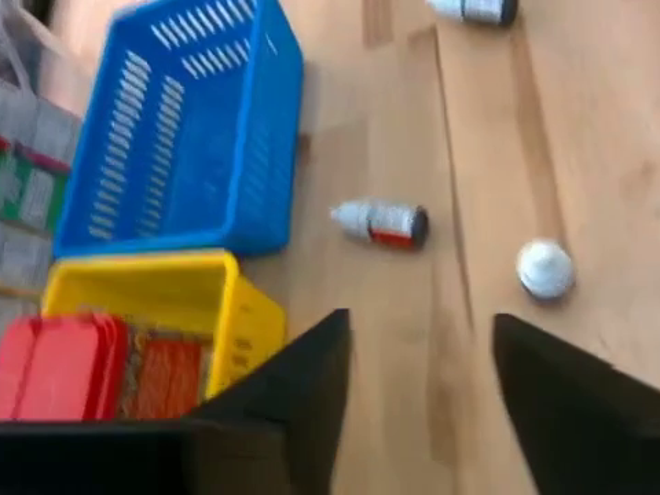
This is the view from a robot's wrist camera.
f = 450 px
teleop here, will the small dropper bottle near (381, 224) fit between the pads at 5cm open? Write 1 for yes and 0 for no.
1
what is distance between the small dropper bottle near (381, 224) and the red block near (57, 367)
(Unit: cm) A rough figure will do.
13cm
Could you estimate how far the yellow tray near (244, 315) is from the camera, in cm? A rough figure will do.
18cm
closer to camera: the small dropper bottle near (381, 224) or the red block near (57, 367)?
the red block
